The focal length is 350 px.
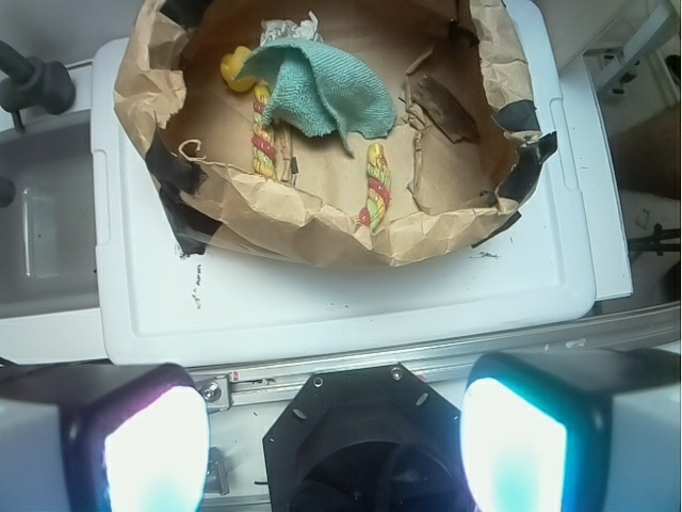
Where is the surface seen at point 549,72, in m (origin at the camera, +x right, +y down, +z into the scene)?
(0.193, -0.162, 0.282)

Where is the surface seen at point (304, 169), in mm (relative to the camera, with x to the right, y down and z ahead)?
(-16, -75, 286)

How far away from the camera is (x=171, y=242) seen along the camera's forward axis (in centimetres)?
27.5

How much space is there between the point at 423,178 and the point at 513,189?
103 mm

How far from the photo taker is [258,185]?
0.18 meters

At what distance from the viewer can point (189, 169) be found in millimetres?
186

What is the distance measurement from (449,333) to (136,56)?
27.9 centimetres

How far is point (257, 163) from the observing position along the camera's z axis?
0.27 metres

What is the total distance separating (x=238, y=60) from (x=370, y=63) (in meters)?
0.11

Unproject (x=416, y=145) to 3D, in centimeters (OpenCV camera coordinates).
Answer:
(7.5, -9.4, 28.5)

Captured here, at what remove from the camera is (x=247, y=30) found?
0.909ft

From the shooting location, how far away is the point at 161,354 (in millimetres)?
270

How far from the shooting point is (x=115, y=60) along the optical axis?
0.28 m

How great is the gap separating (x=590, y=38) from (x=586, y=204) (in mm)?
129

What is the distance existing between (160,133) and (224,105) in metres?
0.12

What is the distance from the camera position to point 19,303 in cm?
29.5

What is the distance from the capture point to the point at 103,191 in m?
0.28

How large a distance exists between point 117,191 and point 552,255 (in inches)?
14.02
